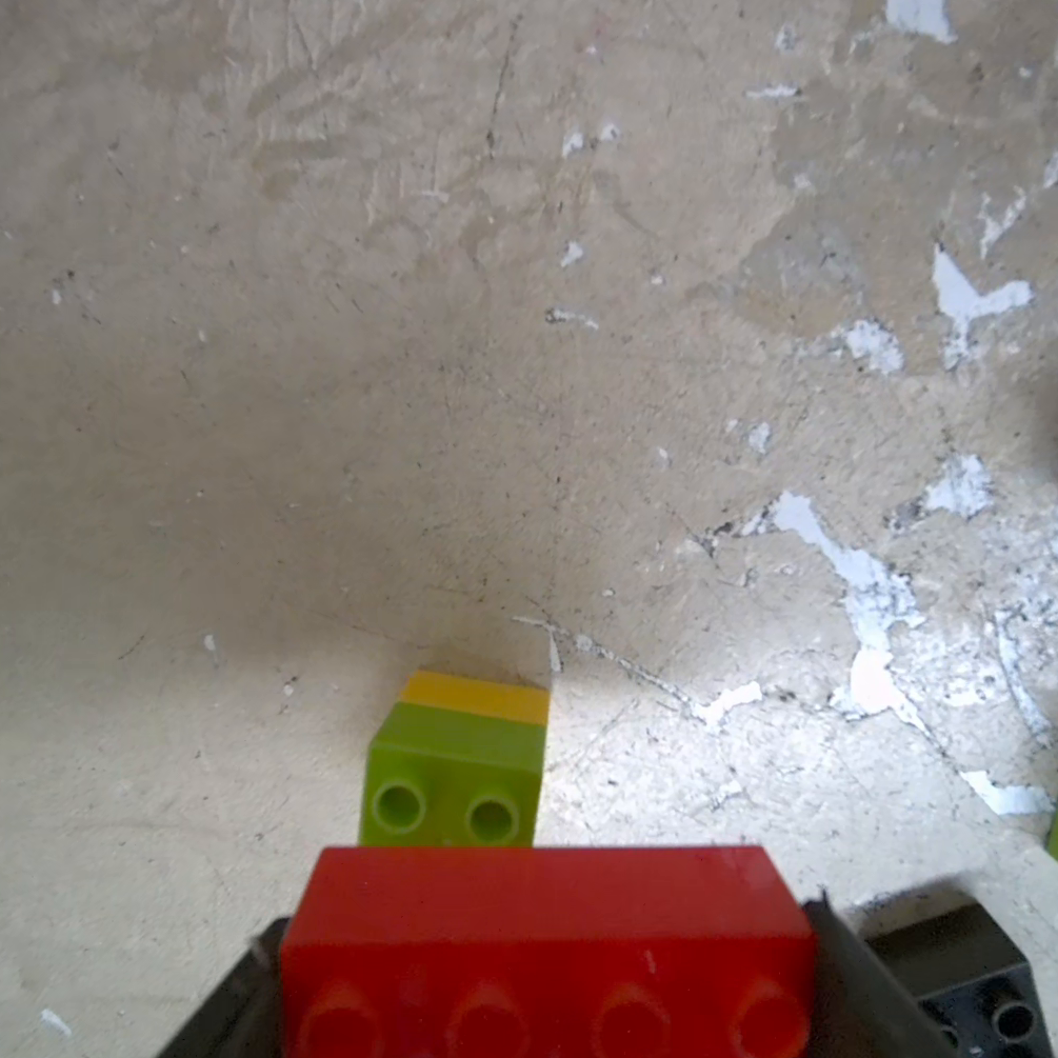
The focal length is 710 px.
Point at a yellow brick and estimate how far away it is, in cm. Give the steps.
Position in the image: (502, 702)
Edge pixels: (406, 685), (548, 709)
Apparent size = sqrt((548 - 406)^2 + (709 - 685)^2) = 144 px
True size: about 3.1 cm
Depth = focal length * true size / apparent size = 710 * 3.1 / 144 = 15.3 cm
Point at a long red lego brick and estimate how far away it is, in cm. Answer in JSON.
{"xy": [544, 1013], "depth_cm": 7.9}
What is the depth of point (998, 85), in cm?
14.1
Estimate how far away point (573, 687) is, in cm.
16.2
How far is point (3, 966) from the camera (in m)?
0.176
